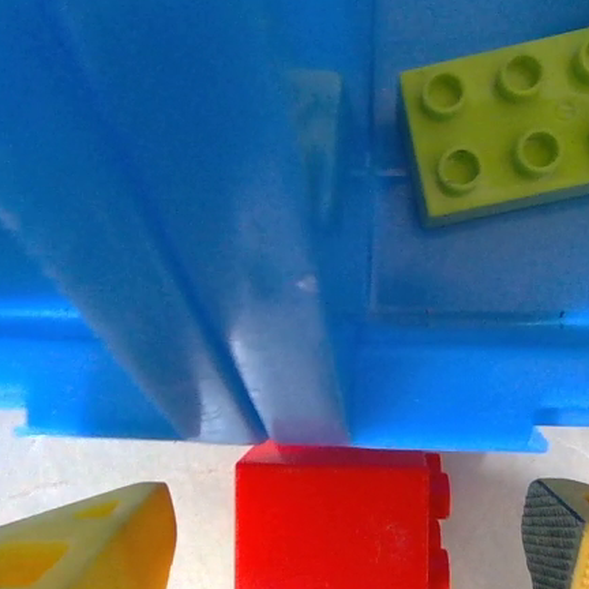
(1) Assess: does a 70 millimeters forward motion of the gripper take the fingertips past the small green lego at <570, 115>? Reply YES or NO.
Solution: YES
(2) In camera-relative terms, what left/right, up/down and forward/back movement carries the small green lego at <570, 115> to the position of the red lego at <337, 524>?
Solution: left 48 millimeters, down 82 millimeters and back 6 millimeters
